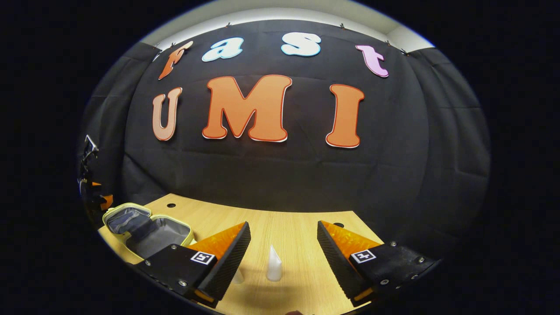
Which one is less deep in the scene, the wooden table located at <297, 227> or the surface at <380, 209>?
wooden table located at <297, 227>
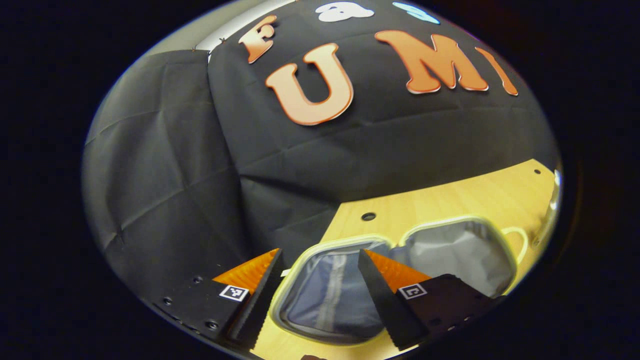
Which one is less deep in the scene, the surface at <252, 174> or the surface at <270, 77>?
surface at <270, 77>
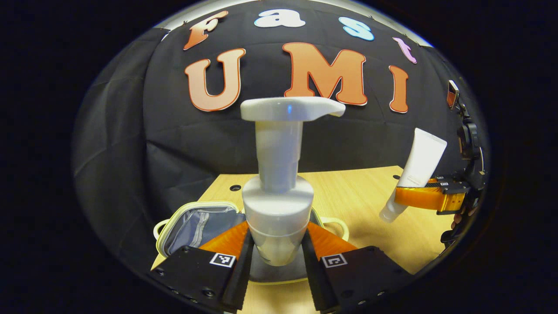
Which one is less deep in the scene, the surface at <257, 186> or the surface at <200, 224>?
surface at <257, 186>
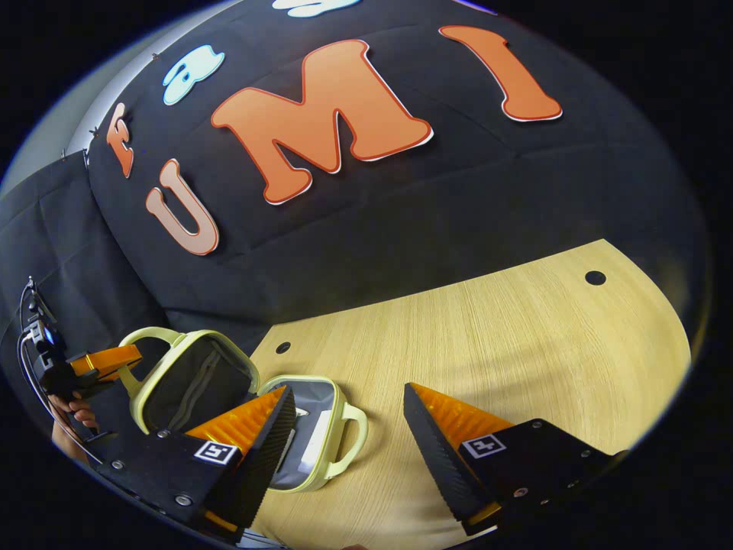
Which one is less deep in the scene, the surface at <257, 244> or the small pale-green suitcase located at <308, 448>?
small pale-green suitcase located at <308, 448>
